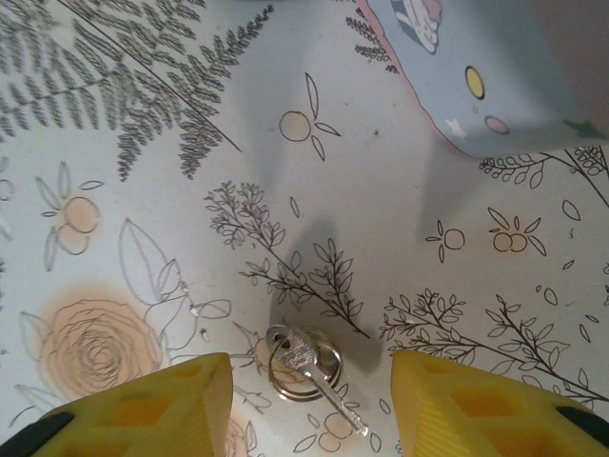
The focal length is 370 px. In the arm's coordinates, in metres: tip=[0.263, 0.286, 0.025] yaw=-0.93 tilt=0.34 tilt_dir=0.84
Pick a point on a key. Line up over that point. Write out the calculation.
Key: pixel (303, 360)
Spot straight below the gripper: (314, 346)
Offset right in the image ≈ -0.003 m
Offset up in the image ≈ -0.004 m
Image right, in the arm's axes = (cos(yaw), sin(yaw)) = (cos(-0.93), sin(-0.93)) = (0.598, -0.802)
Image up, in the arm's axes = (-sin(yaw), cos(yaw)) = (0.802, 0.598)
Move = offset right × image right + offset up × image up = -0.003 × (0.598, -0.802) + (-0.004) × (0.802, 0.598) = (-0.005, 0.000) m
New position = tip + move = (0.263, 0.286) + (-0.005, 0.000) = (0.258, 0.286) m
Distance to move = √((-0.005)² + 0.000²) = 0.005 m
Already lined up (within 0.02 m)? 0.005 < 0.02, so yes
